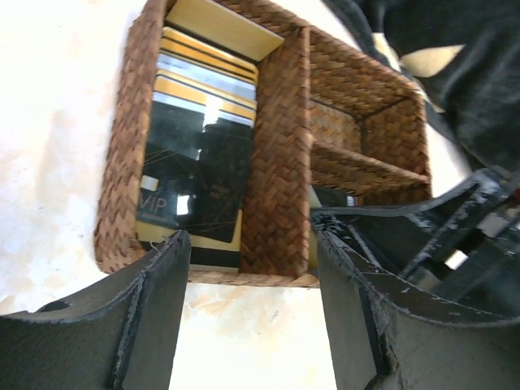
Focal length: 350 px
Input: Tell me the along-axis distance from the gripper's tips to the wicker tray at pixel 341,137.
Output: 20.8cm
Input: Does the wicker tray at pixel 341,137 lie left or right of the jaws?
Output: right
